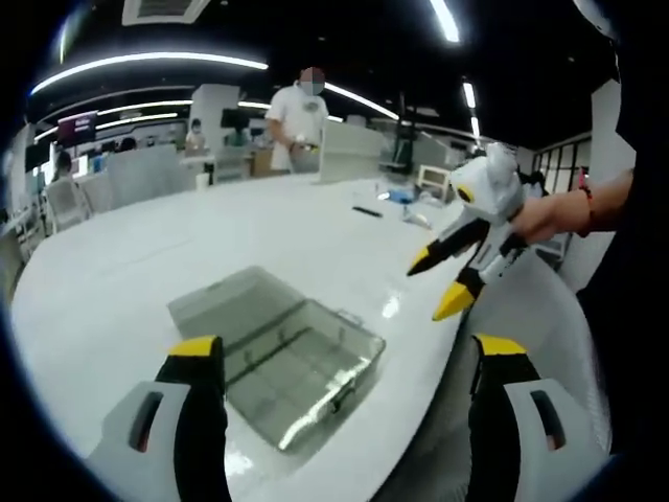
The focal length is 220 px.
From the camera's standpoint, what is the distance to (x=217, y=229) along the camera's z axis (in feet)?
1.745

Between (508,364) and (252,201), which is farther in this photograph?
(252,201)

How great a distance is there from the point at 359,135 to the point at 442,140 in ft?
14.524

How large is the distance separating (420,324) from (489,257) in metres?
0.166

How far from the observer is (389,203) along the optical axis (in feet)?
3.243

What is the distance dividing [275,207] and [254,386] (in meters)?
0.638

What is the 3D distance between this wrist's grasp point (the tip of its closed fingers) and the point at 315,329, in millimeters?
180

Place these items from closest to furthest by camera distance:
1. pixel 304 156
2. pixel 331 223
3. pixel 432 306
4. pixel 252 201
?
pixel 432 306 < pixel 331 223 < pixel 252 201 < pixel 304 156

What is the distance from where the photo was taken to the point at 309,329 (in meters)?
0.285

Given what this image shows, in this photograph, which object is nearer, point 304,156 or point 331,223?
point 331,223

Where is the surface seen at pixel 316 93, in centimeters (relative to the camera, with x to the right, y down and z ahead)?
(-20.0, -107.6, 133.0)

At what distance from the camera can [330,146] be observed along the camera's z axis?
1136 mm

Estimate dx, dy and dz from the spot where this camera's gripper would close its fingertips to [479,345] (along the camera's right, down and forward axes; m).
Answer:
(0.071, 0.001, -0.037)

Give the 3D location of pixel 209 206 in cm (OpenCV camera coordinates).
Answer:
(-48.9, -13.3, 69.6)

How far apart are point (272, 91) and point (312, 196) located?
15.749 feet

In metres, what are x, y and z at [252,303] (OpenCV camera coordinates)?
(-0.130, 0.086, 0.290)

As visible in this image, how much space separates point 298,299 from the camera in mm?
290

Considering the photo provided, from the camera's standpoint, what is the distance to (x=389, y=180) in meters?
1.616

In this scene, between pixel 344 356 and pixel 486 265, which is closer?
pixel 486 265

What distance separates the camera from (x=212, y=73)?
309.2 centimetres

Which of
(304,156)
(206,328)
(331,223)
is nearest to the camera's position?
(206,328)

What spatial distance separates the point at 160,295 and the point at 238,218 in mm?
380

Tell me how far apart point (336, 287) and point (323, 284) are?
0.073 feet

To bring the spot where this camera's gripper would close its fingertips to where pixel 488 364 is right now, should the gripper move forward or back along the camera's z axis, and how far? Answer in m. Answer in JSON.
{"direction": "back", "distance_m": 0.054}

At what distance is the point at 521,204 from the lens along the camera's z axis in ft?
0.640

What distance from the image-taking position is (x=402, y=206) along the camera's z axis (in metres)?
0.974

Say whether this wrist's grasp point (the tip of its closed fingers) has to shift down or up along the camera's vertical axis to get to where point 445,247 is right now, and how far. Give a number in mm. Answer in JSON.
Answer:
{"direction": "up", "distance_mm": 45}
